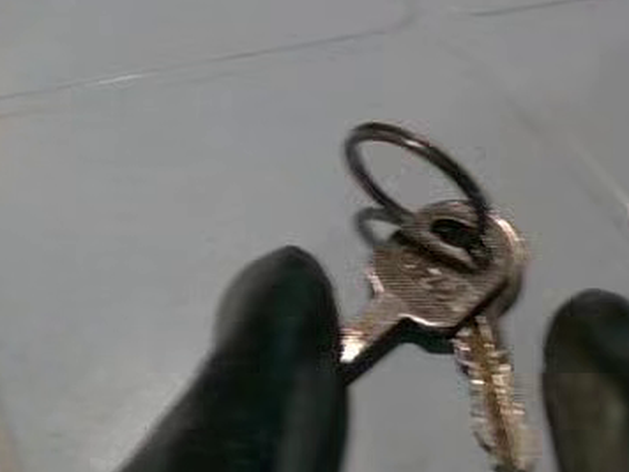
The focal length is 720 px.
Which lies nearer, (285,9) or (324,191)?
(324,191)

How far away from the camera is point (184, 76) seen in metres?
0.139

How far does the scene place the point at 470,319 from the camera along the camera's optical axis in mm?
112

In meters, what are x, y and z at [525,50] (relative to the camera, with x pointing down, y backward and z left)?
(-0.038, -0.146, -0.043)

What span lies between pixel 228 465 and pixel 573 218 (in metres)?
0.075

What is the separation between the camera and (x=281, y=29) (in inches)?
5.81

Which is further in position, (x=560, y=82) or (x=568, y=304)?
(x=560, y=82)

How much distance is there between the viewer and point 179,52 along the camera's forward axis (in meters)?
0.143

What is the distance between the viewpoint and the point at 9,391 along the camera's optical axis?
0.100m

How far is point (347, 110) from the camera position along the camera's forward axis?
0.133 metres

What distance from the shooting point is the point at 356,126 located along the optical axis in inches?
5.12

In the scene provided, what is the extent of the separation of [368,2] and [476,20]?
2.3cm

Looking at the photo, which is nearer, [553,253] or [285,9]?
[553,253]

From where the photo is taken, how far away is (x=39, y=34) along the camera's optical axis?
0.477 ft

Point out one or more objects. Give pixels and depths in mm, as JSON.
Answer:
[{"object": "keys", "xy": [442, 289], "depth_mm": 116}, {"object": "white table", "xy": [73, 6], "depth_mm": 150}]

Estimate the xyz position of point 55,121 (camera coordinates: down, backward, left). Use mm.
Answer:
(-20, -132, 45)

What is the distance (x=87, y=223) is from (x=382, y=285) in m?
0.049
